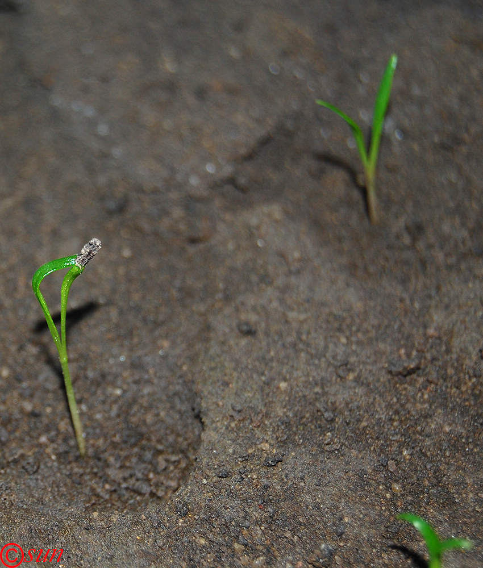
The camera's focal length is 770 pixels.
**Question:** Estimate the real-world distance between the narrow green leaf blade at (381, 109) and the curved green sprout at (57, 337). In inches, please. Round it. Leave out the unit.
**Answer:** 3

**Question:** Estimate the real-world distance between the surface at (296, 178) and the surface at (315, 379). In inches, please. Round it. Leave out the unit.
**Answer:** 2

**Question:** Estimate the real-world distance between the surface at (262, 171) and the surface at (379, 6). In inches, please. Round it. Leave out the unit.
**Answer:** 2

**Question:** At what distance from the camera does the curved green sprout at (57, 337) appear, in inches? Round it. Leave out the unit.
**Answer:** 5

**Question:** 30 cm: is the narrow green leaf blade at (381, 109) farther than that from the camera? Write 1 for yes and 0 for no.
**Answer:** 0

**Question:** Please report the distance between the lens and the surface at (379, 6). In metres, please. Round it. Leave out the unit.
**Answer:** 0.20

